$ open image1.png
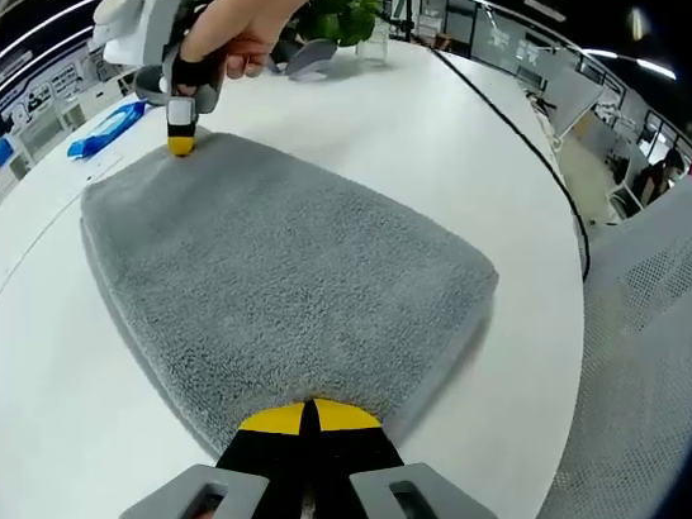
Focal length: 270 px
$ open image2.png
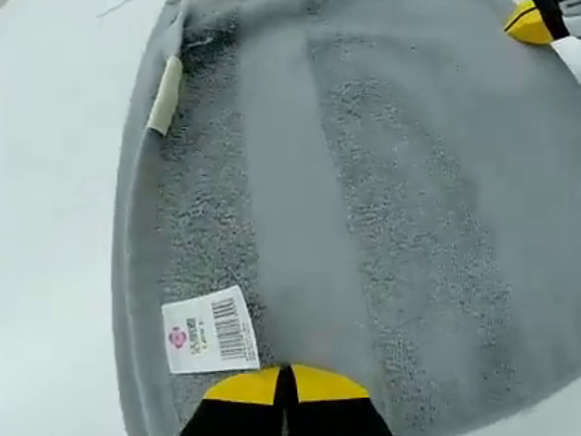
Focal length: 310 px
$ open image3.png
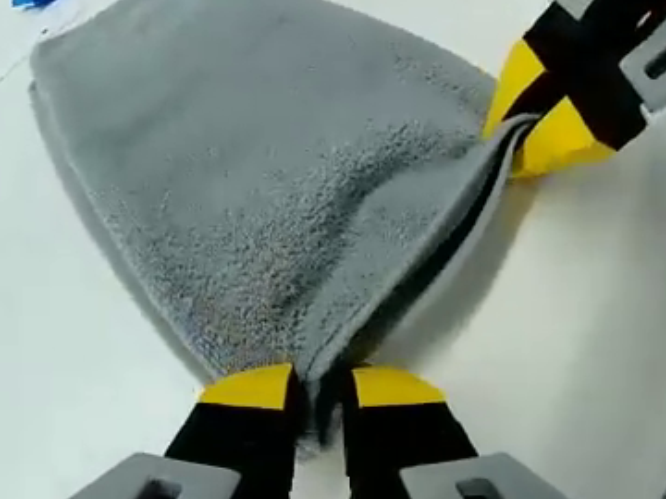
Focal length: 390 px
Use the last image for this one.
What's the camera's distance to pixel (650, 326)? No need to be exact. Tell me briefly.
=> The camera is 12 centimeters from pixel (650, 326).
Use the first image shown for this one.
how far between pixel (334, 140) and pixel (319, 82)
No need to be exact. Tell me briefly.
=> Estimated: 25 centimeters.
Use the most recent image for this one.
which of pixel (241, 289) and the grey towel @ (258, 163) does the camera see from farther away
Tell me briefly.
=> the grey towel @ (258, 163)
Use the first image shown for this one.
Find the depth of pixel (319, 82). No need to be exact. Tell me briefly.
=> Roughly 41 centimeters.
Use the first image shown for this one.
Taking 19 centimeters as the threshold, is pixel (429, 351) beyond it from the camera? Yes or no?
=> no
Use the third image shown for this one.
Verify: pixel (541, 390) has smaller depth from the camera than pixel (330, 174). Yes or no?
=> yes
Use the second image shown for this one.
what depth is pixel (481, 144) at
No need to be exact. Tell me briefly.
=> The depth is 13 centimeters.
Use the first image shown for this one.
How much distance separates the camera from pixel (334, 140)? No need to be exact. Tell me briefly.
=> Its depth is about 26 centimeters.
